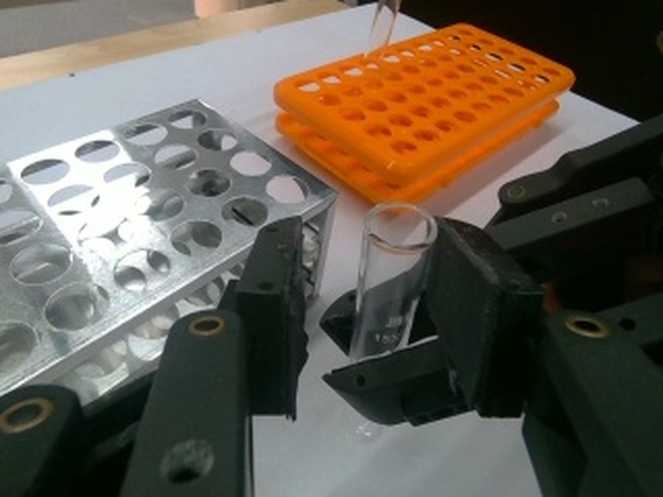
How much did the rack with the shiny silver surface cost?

The photo can't show what the rack cost, so I can't tell.

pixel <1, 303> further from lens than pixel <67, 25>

no

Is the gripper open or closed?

Open

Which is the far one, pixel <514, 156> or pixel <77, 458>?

pixel <514, 156>

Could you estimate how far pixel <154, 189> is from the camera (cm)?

18.2cm

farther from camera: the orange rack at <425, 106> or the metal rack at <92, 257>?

the orange rack

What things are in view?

Black gripper, glass tubes, metal rack, orange rack, white table surface

